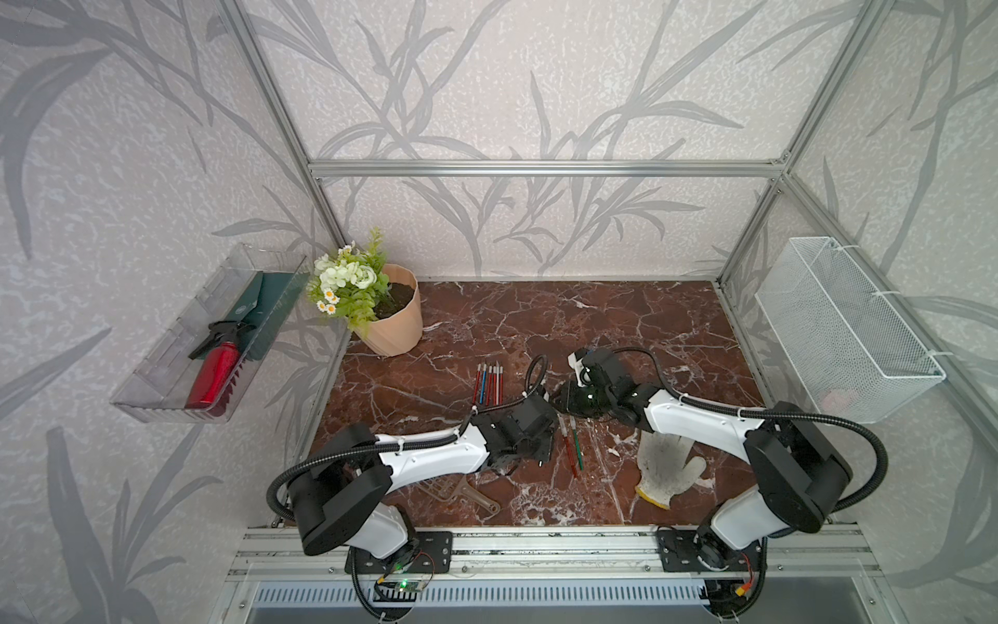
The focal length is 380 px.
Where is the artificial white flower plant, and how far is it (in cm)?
(349, 278), 80.3 cm
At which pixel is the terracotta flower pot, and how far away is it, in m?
(398, 327), 0.915 m
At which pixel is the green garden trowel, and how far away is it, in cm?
(266, 298), 75.4 cm
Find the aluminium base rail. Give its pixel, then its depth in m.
(253, 554), 0.763 m
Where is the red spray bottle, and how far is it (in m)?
(211, 380), 0.584 m
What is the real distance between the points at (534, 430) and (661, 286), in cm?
74.7
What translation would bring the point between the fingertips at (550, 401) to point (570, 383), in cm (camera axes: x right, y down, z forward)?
3.5, -5.7, -8.9
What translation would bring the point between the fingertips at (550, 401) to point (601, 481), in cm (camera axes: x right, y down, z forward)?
10.9, 16.9, -3.3
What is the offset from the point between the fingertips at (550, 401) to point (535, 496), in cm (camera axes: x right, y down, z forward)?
-3.7, 19.4, -5.3
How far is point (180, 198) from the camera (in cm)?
63.3
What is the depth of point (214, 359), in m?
0.612
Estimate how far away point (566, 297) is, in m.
1.188
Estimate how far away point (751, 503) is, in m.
0.541
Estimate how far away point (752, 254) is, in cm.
113.8
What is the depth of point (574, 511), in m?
0.803
